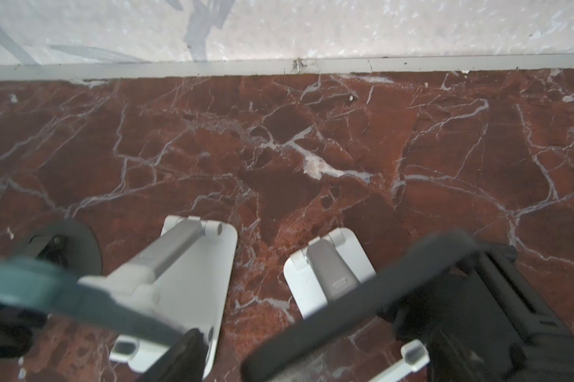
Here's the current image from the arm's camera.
(1) Fingertips to the white stand at (173, 282), what's the distance?
Solution: about 16.7 cm
